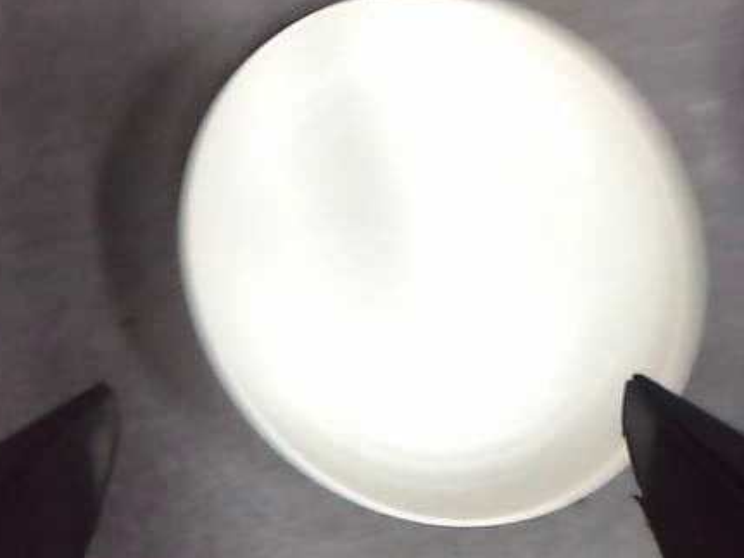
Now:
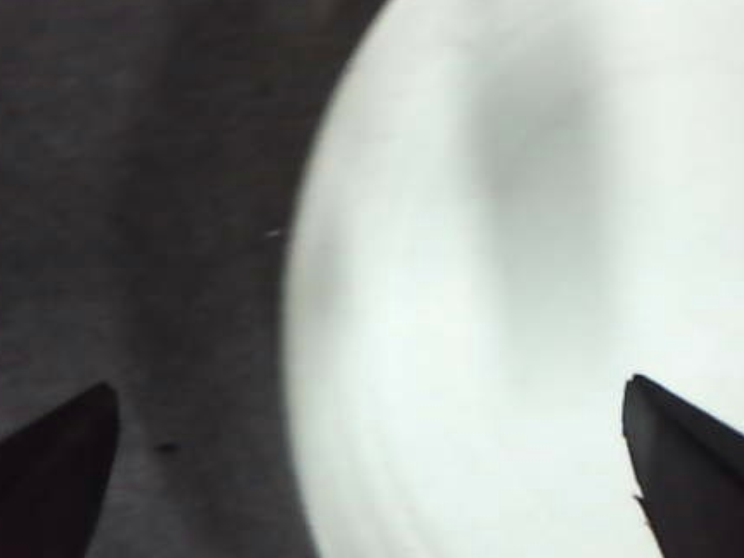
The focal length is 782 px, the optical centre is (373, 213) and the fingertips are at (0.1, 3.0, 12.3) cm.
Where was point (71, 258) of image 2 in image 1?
[75, 220]
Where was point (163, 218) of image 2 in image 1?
[122, 201]
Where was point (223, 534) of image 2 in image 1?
[161, 368]
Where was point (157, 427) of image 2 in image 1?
[123, 307]
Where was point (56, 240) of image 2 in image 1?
[66, 212]
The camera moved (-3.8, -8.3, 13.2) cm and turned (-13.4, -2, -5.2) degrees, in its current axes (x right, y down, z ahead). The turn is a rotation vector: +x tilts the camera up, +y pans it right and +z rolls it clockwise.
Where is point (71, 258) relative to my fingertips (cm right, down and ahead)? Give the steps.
In image 1: (75, 220)
Lens distortion: small
With the camera's turn undone = (75, 220) rotated by (13.4, 2, 5.2) degrees = (107, 9)
Parallax in y = 9 − 258 = -249 px
Pixels from centre = 9 − 213 = -204 px
Depth = (focal length × move down − pixels from centre × move ahead) ÷ parallax = (782 × (-8.3) − (-204) × 13.2) ÷ (-249) = (-6490.6 − (-2692.8)) ÷ (-249) = -3797.8 ÷ (-249) = 15.3 cm
Right of the camera = (x − centre x) × depth ÷ focal length = (71 − 373) × 15.3 ÷ 782 = -5.9 cm
Down from the camera = (y − centre y) × depth ÷ focal length = (258 − 213) × 15.3 ÷ 782 = 0.9 cm
From the fingertips = (right, down, depth) − fingertips = (-5.9, 0.9, 15.3) − (0.1, 3.0, 12.3) = (-6.0, -2.1, 3.0) cm
Between the fingers? no
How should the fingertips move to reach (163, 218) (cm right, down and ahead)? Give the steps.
In image 1: (122, 201)
Lens distortion: small
With the camera's turn undone = (122, 201) rotated by (13.4, 2, 5.2) degrees = (154, -7)
Parallax in y = -7 − 218 = -225 px
Pixels from centre = -7 − 213 = -220 px
Depth = (focal length × move down − pixels from centre × move ahead) ÷ parallax = (782 × (-8.3) − (-220) × 13.2) ÷ (-225) = (-6490.6 − (-2904)) ÷ (-225) = -3586.6 ÷ (-225) = 15.9 cm
Right of the camera = (x − centre x) × depth ÷ focal length = (163 − 373) × 15.9 ÷ 782 = -4.3 cm
Down from the camera = (y − centre y) × depth ÷ focal length = (218 − 213) × 15.9 ÷ 782 = 0.1 cm
From the fingertips = (right, down, depth) − fingertips = (-4.3, 0.1, 15.9) − (0.1, 3.0, 12.3) = (-4.4, -2.9, 3.6) cm
Between the fingers? no
